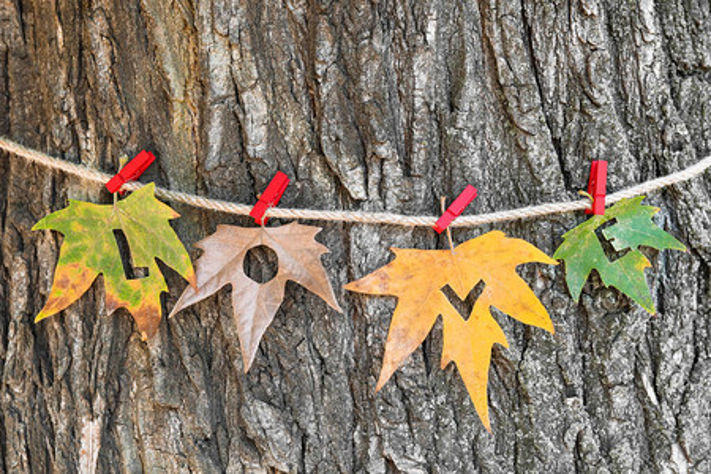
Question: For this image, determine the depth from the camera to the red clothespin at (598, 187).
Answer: 554 mm

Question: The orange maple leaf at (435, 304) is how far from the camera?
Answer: 554 mm

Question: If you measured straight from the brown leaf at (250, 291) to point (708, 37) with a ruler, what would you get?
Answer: 340 mm

